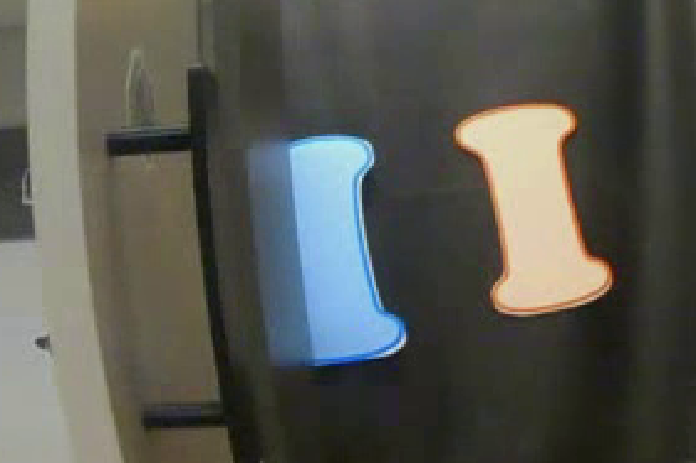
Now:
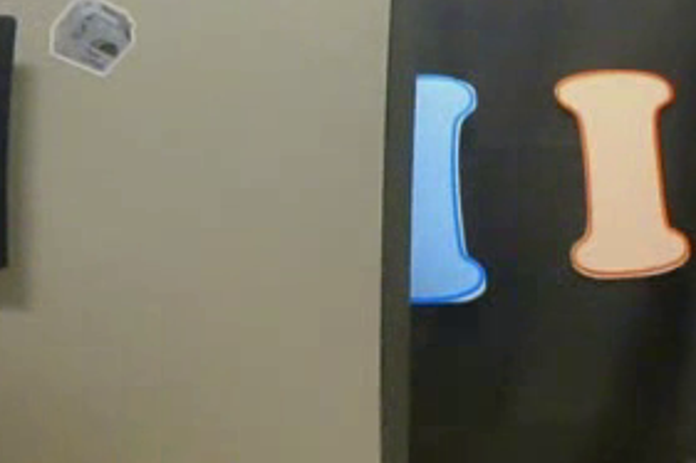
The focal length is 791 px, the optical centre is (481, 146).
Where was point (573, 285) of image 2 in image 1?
[497, 326]
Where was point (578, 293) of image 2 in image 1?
[503, 333]
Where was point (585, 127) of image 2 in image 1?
[490, 167]
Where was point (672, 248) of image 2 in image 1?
[594, 278]
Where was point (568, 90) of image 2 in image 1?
[468, 132]
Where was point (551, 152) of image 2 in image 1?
[457, 196]
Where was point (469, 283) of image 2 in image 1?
[389, 337]
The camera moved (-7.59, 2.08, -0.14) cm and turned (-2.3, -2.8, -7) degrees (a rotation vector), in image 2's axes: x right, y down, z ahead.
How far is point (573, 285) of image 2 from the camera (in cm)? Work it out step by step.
Same point in image 1: (497, 326)
Lens distortion: too large to triangulate
Estimated depth: about 99.2 cm
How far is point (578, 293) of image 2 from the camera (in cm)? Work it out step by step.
Same point in image 1: (503, 333)
Lens distortion: too large to triangulate
Estimated depth: about 99.2 cm
